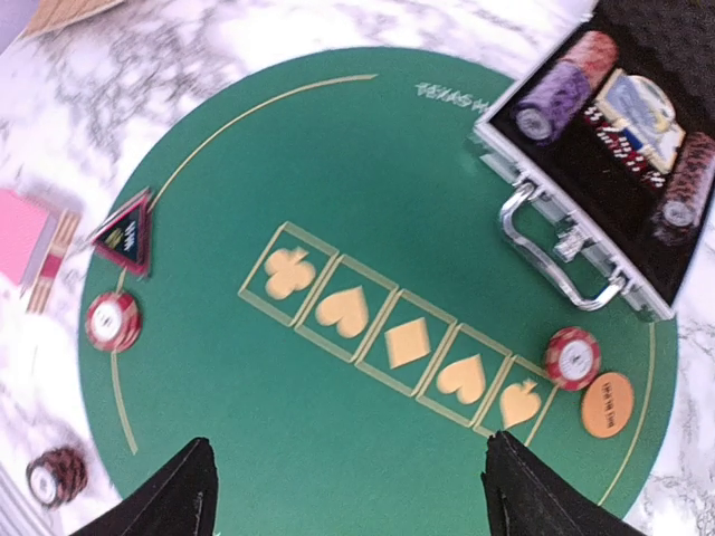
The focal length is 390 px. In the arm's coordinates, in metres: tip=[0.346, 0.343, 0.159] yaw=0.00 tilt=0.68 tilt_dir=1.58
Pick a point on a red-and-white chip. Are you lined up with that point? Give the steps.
Red-and-white chip: pixel (574, 352)
Going straight down, the gripper lands at: (351, 398)
Gap right in the picture ≈ 0.150 m
Gap up in the picture ≈ 0.021 m
Picture right, in the arm's axes = (cos(yaw), sin(yaw)) = (cos(0.00), sin(0.00)) = (1.000, 0.000)
Picture up, in the arm's axes = (-sin(yaw), cos(yaw)) = (0.000, 1.000)
Move = gap right × picture right + gap up × picture up = 0.150 × (1.000, 0.000) + 0.021 × (0.000, 1.000) = (0.150, 0.021) m
Goal = tip + move = (0.346, 0.343) + (0.150, 0.021) = (0.496, 0.364) m
Distance to move = √(0.150² + 0.021²) = 0.151 m
Lined up (within 0.02 m)? 0.151 ≥ 0.02, so no
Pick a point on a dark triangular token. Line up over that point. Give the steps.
Dark triangular token: pixel (123, 239)
Going straight down, the gripper lands at: (351, 398)
Gap right in the picture ≈ -0.170 m
Gap up in the picture ≈ 0.109 m
Picture right, in the arm's axes = (cos(yaw), sin(yaw)) = (cos(0.00), sin(0.00)) = (1.000, 0.000)
Picture up, in the arm's axes = (-sin(yaw), cos(yaw)) = (0.000, 1.000)
Move = gap right × picture right + gap up × picture up = -0.170 × (1.000, 0.000) + 0.109 × (0.000, 1.000) = (-0.170, 0.109) m
Goal = tip + move = (0.346, 0.343) + (-0.170, 0.109) = (0.176, 0.452) m
Distance to move = √((-0.170)² + 0.109²) = 0.202 m
Already lined up (within 0.02 m)? 0.202 ≥ 0.02, so no
